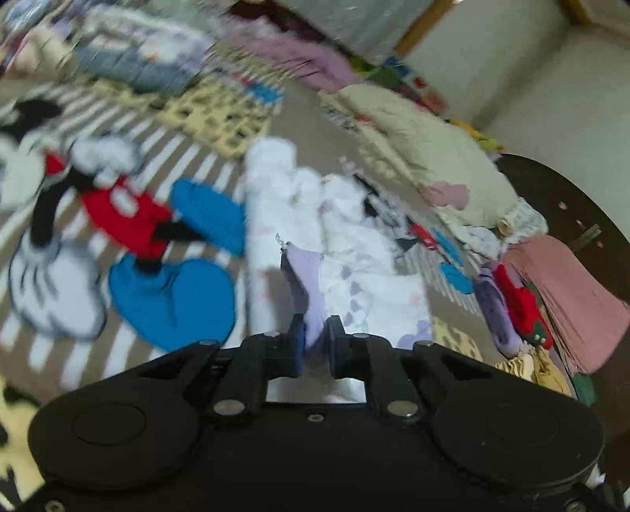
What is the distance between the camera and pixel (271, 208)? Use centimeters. 29.4 cm
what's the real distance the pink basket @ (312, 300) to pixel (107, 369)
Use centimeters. I don't see the pink basket anywhere in the frame.
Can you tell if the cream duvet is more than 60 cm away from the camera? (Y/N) Y
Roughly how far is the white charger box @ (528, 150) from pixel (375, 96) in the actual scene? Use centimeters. I can't see the white charger box here.
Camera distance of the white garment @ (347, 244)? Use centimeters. 31.1 cm
